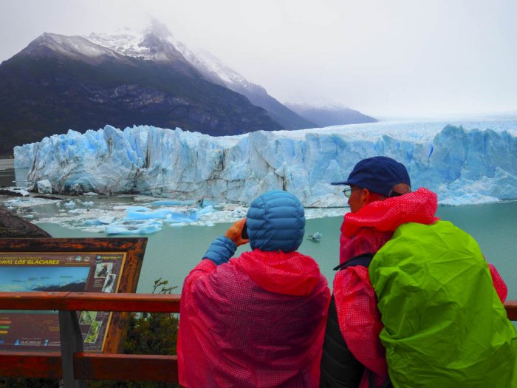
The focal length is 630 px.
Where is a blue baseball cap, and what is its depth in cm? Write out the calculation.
Position in the image: (377, 175)
Edges: (330, 183), (408, 174)
Apparent size = √((408 − 330)² + (183 − 174)²) = 79 px
Physical size ≈ 28.7 cm
Distance from the camera = focal length × physical size / apparent size = 630 × 28.7 / 79 = 228.9 cm
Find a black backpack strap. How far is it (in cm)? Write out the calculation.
Position in the image: (357, 261)
Edges: (334, 268), (373, 256)
Apparent size = √((373 − 334)² + (268 − 256)²) = 41 px
Physical size ≈ 13.3 cm
Distance from the camera = focal length × physical size / apparent size = 630 × 13.3 / 41 = 204.4 cm
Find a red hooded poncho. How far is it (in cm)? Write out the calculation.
Position in the image: (253, 321)
Edges: (178, 354), (329, 290)
Apparent size = √((329 − 178)² + (354 − 290)²) = 164 px
Physical size ≈ 57.1 cm
Distance from the camera = focal length × physical size / apparent size = 630 × 57.1 / 164 = 219.3 cm
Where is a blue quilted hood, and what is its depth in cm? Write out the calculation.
Position in the image: (275, 222)
Edges: (269, 250), (283, 191)
Apparent size = √((283 − 269)² + (250 − 191)²) = 61 px
Physical size ≈ 20.9 cm
Distance from the camera = focal length × physical size / apparent size = 630 × 20.9 / 61 = 215.9 cm
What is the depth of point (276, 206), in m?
2.159
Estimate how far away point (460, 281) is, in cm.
183.8
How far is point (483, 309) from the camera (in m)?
1.849
